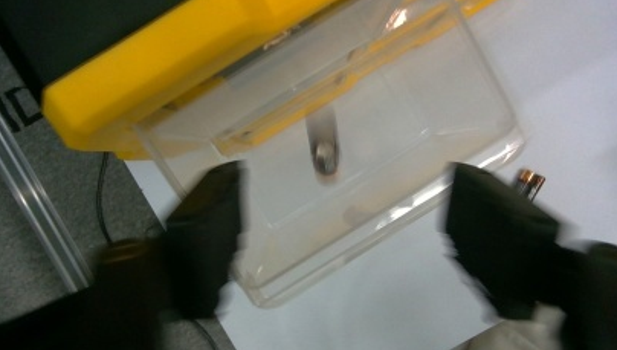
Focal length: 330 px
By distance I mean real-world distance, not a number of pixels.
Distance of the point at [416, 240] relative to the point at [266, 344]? 0.235 meters
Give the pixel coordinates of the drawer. [335, 144]
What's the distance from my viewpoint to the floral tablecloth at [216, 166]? can't see any floral tablecloth
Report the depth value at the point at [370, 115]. 0.404 meters
